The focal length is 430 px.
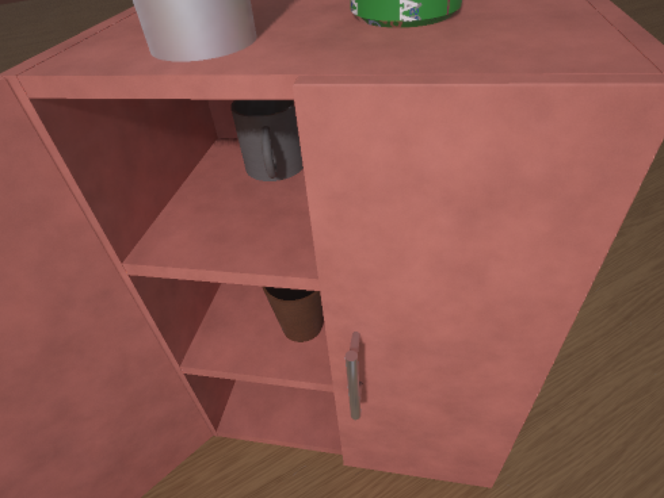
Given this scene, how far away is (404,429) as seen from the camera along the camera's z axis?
1.660 feet

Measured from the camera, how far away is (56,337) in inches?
15.81

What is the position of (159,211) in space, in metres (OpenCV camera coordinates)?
(-0.187, -0.040, 0.462)

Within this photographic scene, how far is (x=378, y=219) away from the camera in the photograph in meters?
0.298

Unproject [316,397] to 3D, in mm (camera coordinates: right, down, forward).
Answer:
(-25, 235, 678)

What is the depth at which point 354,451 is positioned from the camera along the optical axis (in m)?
0.573

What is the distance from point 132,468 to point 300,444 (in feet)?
0.734

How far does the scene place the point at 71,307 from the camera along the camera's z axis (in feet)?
1.308

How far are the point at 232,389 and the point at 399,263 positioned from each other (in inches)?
19.07

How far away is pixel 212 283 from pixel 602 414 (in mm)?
609

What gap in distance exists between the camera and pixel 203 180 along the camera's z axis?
19.97 inches

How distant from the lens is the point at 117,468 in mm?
541

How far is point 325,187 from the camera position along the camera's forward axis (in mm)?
287

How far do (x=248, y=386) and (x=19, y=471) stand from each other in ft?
1.044

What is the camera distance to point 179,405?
0.570 m

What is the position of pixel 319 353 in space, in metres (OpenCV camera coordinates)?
(-0.016, 0.130, 0.527)
